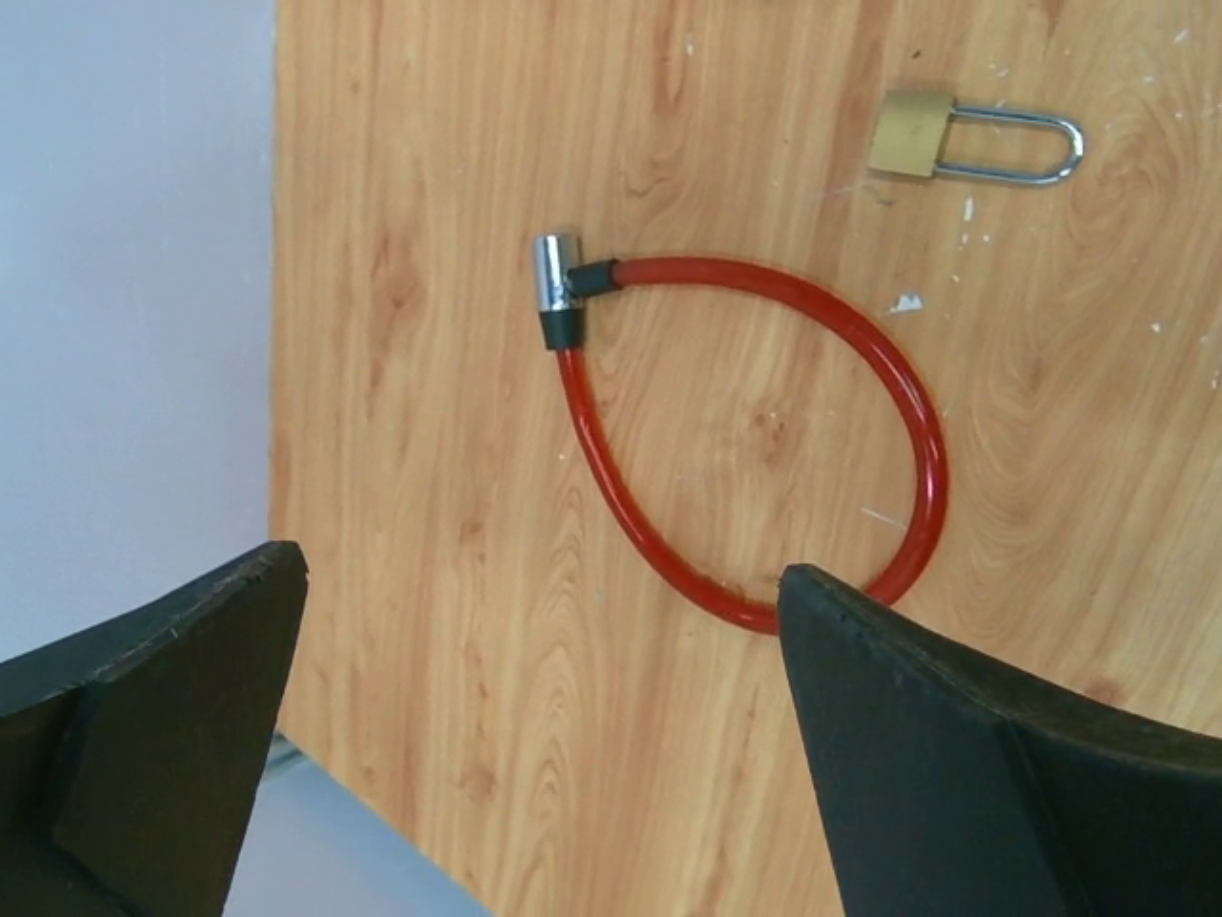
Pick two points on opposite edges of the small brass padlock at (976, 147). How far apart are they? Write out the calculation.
Actual size ≈ 2.7 cm
Opposite edges: (974, 179), (979, 108)
Size in pixels = √((979 - 974)² + (179 - 108)²) = 71 px
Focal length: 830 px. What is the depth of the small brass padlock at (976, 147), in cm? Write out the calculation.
Distance = focal length · actual size / size in pixels = 830 · 2.7 / 71 = 31.6 cm
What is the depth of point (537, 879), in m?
0.565
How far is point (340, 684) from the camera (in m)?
0.684
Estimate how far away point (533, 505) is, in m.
0.503
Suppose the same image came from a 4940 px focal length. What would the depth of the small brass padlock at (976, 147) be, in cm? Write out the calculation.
Distance = focal length · actual size / size in pixels = 4940 · 2.7 / 71 = 187.9 cm
